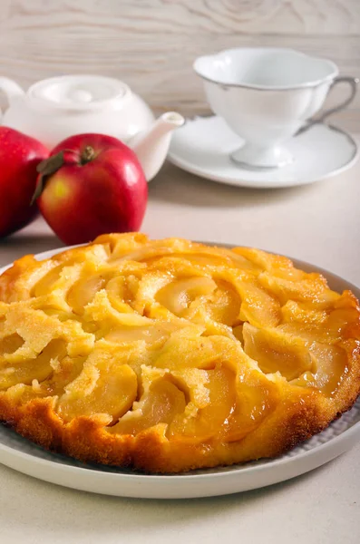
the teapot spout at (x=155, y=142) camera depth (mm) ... 824
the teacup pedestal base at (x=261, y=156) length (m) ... 0.047
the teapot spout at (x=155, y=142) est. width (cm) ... 2.4
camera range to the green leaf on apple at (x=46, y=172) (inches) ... 29.7
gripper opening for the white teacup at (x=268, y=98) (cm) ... 10.6
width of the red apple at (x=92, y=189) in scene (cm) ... 7.0
